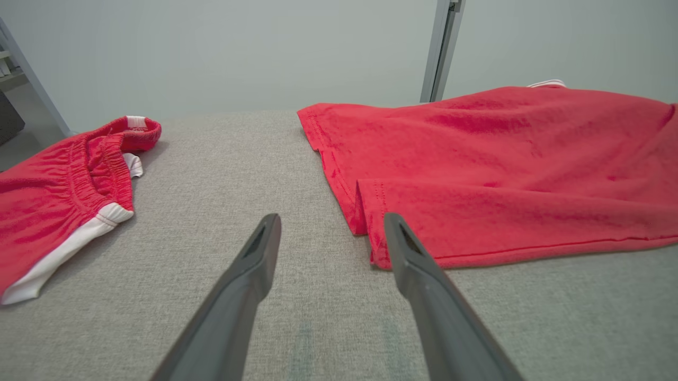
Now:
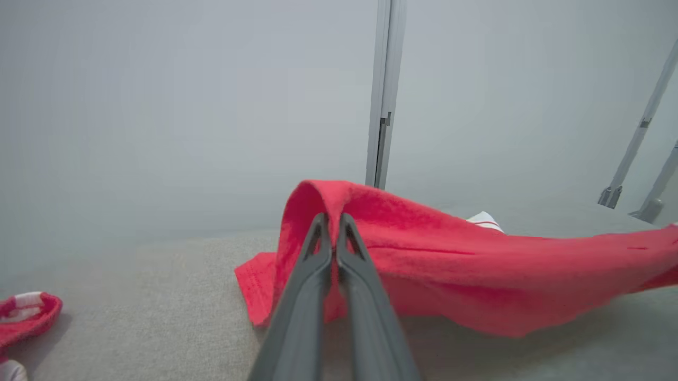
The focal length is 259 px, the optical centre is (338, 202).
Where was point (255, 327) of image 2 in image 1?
[315, 151]
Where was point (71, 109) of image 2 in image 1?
out of view
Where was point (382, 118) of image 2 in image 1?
[451, 5]
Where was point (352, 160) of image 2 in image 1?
[411, 54]
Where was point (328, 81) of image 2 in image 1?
out of view
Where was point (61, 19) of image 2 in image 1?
out of view
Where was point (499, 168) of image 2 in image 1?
[581, 77]
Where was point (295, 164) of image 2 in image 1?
[352, 56]
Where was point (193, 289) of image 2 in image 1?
[262, 130]
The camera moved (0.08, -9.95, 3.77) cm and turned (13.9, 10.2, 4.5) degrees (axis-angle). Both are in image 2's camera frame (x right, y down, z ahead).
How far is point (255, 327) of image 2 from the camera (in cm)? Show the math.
Match in image 1: (315, 151)
Lens distortion: small
With the camera's turn undone = (315, 151) rotated by (-13.9, -10.2, -4.5) degrees = (266, 218)
Parallax in y = 218 − 327 = -109 px
Pixels from centre = 218 − 202 = 16 px
Depth = (focal length × move down − pixels from centre × move ahead) ÷ parallax = (259 × (-9.95) − 16 × 3.77) ÷ (-109) = (-2577.05 − 60.32) ÷ (-109) = -2637.37 ÷ (-109) = 24.2 cm
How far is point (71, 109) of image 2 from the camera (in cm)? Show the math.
Match in image 1: out of view, so can't triangulate
Depth ≈ 48.3 cm
